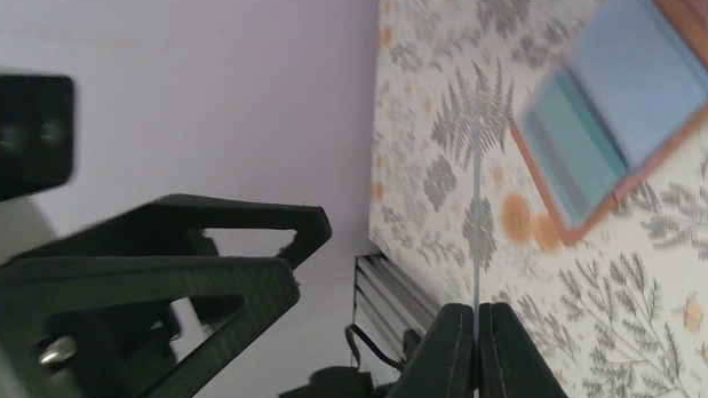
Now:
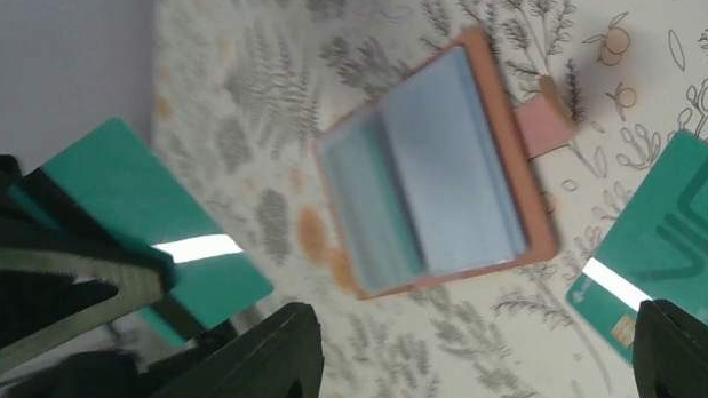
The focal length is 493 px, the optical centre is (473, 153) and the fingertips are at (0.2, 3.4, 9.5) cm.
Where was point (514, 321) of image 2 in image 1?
out of view
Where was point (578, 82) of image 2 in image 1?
out of view
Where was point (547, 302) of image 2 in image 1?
out of view
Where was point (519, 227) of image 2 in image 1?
[707, 72]
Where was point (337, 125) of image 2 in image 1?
[533, 95]
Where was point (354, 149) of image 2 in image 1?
[550, 102]
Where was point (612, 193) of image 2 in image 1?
out of view
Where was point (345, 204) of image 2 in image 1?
[546, 158]
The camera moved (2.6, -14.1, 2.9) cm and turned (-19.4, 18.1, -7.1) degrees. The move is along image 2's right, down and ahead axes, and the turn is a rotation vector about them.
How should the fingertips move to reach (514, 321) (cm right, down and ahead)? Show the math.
Same point in image 1: out of view, so can't triangulate
Depth ≈ 22.3 cm
Right of the camera = (x - centre x) · depth / focal length = (514 - 473) · 22.3 / 493 = 1.9 cm
Down from the camera = (y - centre y) · depth / focal length = (321 - 153) · 22.3 / 493 = 7.6 cm
From the fingertips = (right, down, depth) - fingertips = (1.9, 7.6, 22.3) - (0.2, 3.4, 9.5) = (1.7, 4.2, 12.8) cm
Is that point where the fingertips would close? no
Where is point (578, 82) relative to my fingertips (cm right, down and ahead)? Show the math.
Same point in image 1: out of view, so can't triangulate
Depth ≈ 18.7 cm
Right of the camera = (x - centre x) · depth / focal length = (578 - 473) · 18.7 / 493 = 4.0 cm
Down from the camera = (y - centre y) · depth / focal length = (82 - 153) · 18.7 / 493 = -2.7 cm
From the fingertips = (right, down, depth) - fingertips = (4.0, -2.7, 18.7) - (0.2, 3.4, 9.5) = (3.8, -6.1, 9.2) cm
Is that point where the fingertips would close? no
